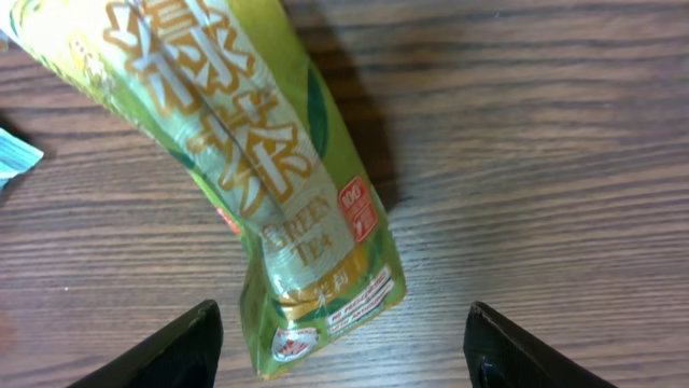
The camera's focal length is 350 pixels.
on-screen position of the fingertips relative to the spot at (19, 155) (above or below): Below.
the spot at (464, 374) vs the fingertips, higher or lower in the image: Lower.
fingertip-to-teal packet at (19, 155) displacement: Left: 12.0 cm; up: 3.0 cm; forward: 5.0 cm.
